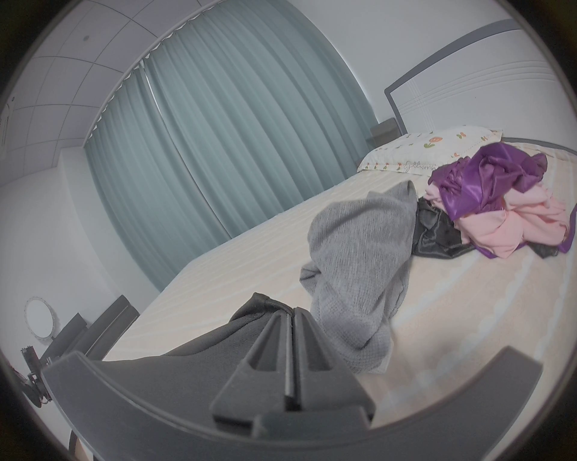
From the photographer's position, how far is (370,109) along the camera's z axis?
41.12 inches

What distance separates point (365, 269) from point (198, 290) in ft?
1.98

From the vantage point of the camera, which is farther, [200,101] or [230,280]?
[200,101]

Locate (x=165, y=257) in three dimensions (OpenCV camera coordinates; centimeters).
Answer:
(-152.0, 33.7, 161.0)

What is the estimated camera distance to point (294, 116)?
108.5cm

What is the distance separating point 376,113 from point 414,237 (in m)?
1.40

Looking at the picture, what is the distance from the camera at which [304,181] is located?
1274mm

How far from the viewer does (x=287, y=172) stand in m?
1.25

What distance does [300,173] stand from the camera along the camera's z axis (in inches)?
49.27

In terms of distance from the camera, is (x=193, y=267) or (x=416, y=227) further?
(x=193, y=267)

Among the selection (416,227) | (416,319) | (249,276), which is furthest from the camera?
(249,276)

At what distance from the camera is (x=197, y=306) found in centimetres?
40.9

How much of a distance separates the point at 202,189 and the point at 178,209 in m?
0.37

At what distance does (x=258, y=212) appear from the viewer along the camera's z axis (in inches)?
54.30

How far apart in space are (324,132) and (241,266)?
1.21 m

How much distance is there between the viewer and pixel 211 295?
437 millimetres

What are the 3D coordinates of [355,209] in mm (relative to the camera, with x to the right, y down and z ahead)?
(89, -29, 194)

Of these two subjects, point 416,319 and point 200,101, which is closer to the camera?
point 416,319

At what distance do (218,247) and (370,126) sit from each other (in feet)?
5.40

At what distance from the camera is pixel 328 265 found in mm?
169

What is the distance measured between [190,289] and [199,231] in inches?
40.18

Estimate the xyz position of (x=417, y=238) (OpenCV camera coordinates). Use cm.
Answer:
(20.1, 1.2, 19.9)

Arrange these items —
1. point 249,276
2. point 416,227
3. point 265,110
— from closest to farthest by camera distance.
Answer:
point 416,227, point 249,276, point 265,110
